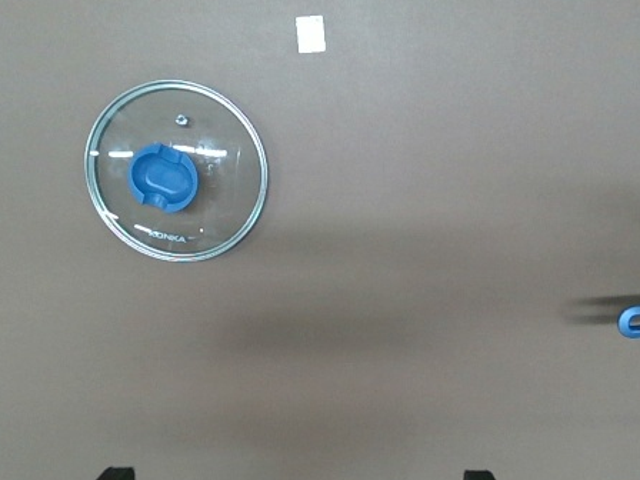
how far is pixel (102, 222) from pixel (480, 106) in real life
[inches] 15.0 inches
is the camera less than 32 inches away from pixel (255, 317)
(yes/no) yes
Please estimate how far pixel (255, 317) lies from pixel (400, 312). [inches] 5.9 inches
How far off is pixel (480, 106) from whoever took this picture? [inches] 20.6 inches
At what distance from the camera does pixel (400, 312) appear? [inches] 22.3 inches
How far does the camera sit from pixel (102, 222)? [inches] 21.6 inches
